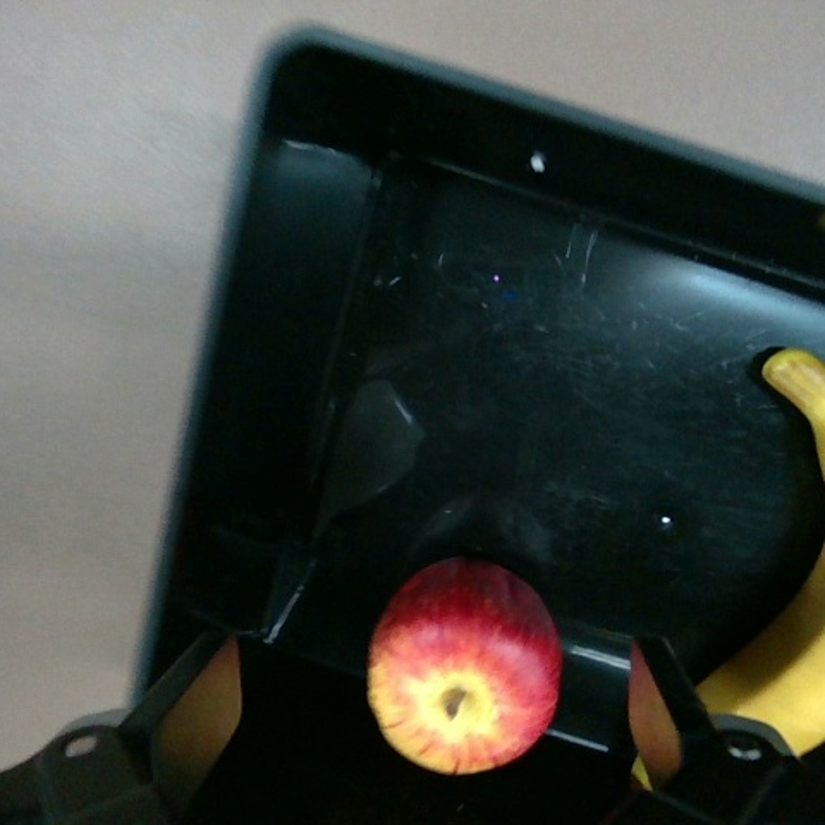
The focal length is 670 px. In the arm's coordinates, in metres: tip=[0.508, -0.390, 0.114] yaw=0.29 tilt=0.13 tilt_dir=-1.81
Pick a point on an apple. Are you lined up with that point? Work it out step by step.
Apple: at (464, 653)
Spot straight below the gripper: (469, 513)
Error right in the picture: about 0.003 m
Error up in the picture: about -0.027 m
Picture right, in the arm's axes = (cos(yaw), sin(yaw)) = (cos(0.29), sin(0.29)) = (0.958, 0.286)
Picture up, in the arm's axes = (-sin(yaw), cos(yaw)) = (-0.286, 0.958)
Move = error right * picture right + error up * picture up = 0.003 * (0.958, 0.286) + (-0.027) * (-0.286, 0.958) = (0.011, -0.025) m
Target = tip + move = (0.508, -0.390) + (0.011, -0.025) = (0.519, -0.415) m
Distance to move = sqrt(0.011^2 + (-0.025)^2) = 0.027 m
Lined up (within 0.02 m)? 0.027 >= 0.02, so no
